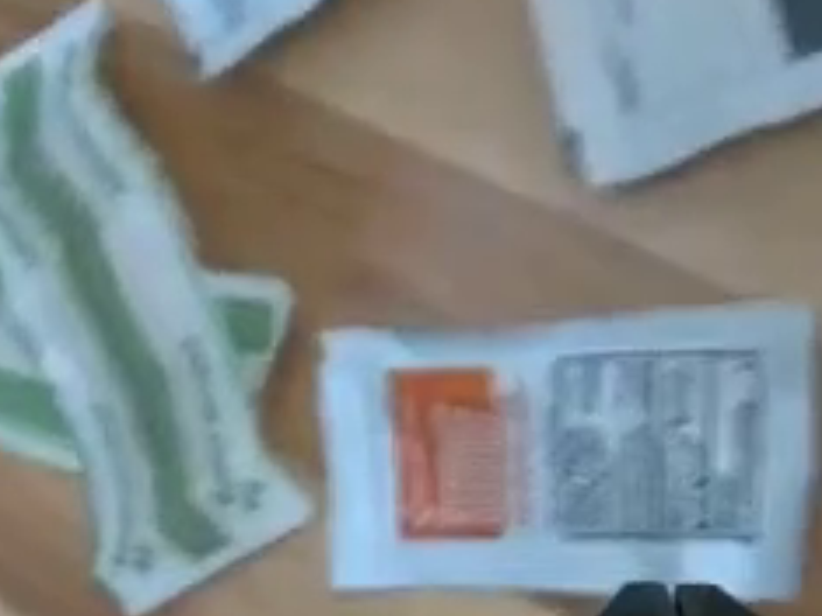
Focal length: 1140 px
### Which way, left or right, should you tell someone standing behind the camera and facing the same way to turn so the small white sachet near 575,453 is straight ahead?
right

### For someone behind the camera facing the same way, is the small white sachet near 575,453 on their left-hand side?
no

